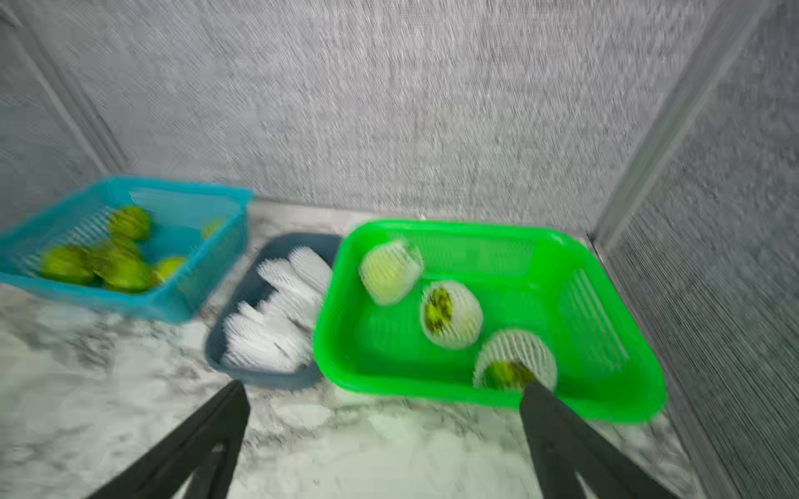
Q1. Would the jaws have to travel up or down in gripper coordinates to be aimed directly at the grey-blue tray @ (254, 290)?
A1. down

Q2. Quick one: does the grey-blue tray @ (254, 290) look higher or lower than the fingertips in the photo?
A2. higher

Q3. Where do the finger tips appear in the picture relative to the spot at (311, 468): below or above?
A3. above

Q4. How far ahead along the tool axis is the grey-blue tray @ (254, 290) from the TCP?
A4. 31.6 centimeters

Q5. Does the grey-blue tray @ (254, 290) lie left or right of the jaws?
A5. left

